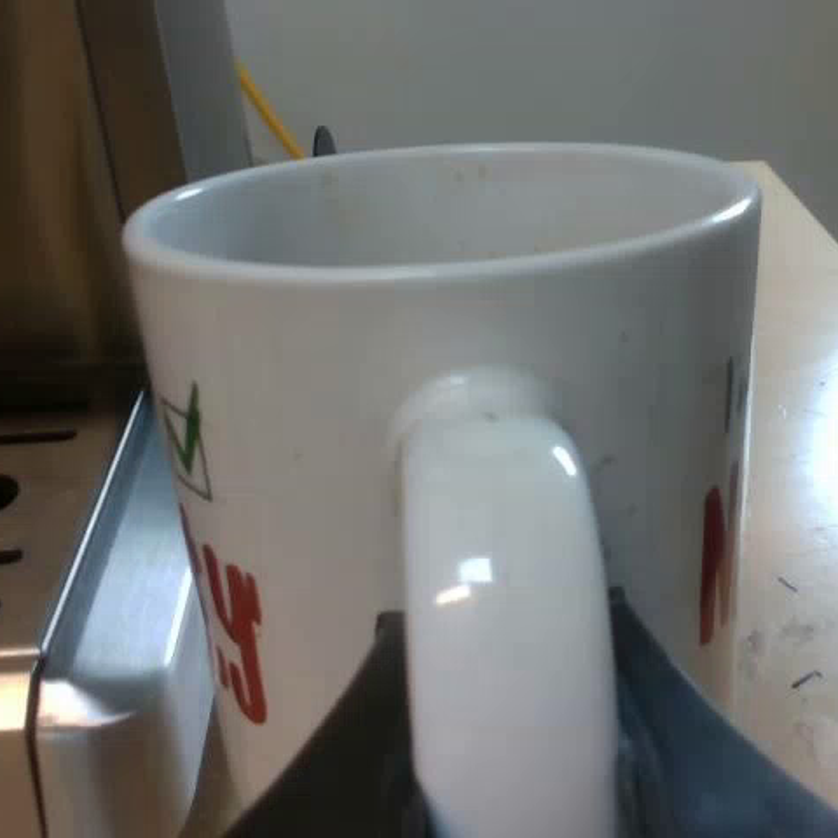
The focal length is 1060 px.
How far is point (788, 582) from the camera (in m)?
0.315
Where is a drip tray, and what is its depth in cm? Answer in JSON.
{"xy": [65, 680], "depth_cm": 21.1}
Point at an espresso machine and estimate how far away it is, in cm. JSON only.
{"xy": [68, 109], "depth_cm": 27.0}
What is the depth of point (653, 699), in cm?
8.6
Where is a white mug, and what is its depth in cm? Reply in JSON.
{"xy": [449, 370], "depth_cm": 11.8}
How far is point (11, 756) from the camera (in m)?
0.205
